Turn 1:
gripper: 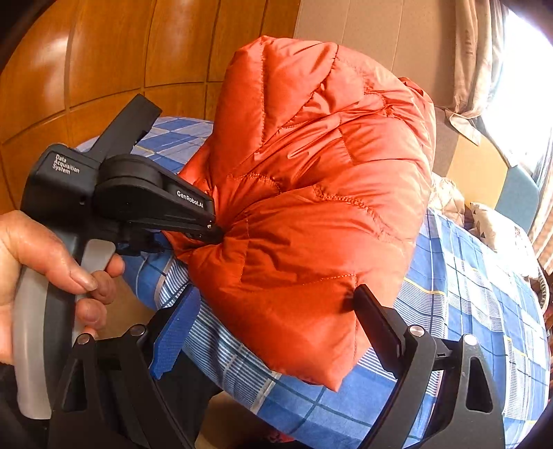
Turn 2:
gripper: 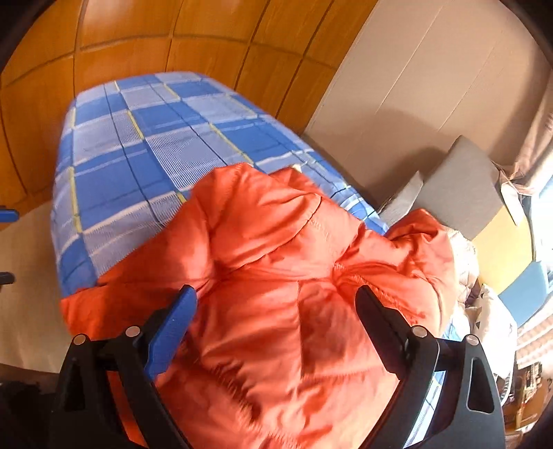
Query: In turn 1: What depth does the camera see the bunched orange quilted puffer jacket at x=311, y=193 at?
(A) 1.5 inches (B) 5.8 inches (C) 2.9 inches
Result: (B) 5.8 inches
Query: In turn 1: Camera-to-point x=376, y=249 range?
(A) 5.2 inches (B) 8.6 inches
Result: (A) 5.2 inches
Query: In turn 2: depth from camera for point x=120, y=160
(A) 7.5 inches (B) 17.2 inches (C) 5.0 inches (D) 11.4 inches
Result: (D) 11.4 inches
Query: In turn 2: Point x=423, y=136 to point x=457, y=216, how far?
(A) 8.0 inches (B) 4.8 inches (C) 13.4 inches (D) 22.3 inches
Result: (D) 22.3 inches
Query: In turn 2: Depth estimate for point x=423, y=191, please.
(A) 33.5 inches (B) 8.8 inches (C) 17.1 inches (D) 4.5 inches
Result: (A) 33.5 inches
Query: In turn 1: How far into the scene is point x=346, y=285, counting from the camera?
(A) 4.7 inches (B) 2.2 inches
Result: (A) 4.7 inches
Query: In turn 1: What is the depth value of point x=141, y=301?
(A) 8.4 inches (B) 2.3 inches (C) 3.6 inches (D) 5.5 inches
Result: (A) 8.4 inches
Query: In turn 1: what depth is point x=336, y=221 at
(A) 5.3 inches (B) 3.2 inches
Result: (A) 5.3 inches
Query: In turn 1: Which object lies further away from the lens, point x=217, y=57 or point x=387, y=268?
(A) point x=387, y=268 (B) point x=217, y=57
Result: (B) point x=217, y=57
